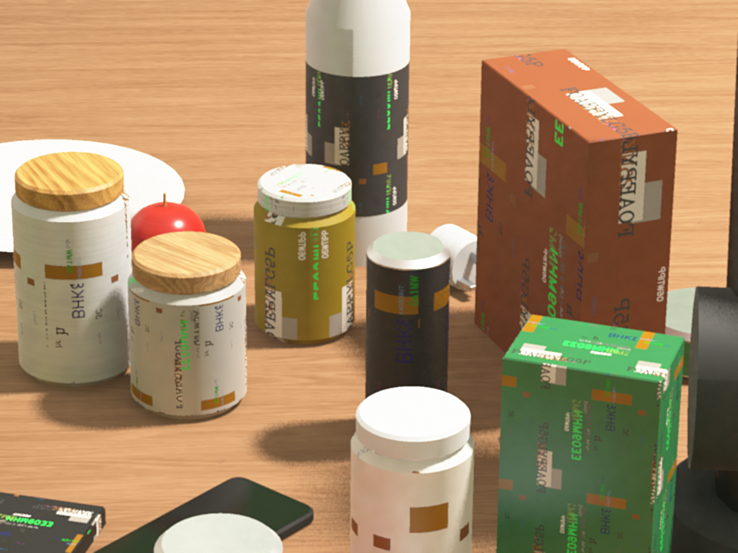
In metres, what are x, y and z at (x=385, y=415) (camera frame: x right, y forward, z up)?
(0.009, 1.441, -0.076)

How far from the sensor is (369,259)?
1651mm

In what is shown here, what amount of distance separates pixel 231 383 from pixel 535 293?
212mm

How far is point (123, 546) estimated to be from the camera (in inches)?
61.56

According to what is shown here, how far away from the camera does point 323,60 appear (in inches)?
74.50

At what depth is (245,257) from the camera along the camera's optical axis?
1.964 meters

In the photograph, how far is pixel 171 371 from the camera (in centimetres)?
170.8

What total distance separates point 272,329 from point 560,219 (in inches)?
9.46

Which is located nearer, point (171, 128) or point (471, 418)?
point (471, 418)

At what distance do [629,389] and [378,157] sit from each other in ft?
1.755

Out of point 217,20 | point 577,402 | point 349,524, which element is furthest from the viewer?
point 217,20

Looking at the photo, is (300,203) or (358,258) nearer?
(300,203)

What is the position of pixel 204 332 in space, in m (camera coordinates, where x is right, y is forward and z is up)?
(-0.106, 1.698, -0.036)

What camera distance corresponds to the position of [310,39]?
6.229ft

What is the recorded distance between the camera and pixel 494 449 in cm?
169.4

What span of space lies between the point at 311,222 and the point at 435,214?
0.874 ft

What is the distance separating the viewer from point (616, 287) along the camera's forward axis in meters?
1.697
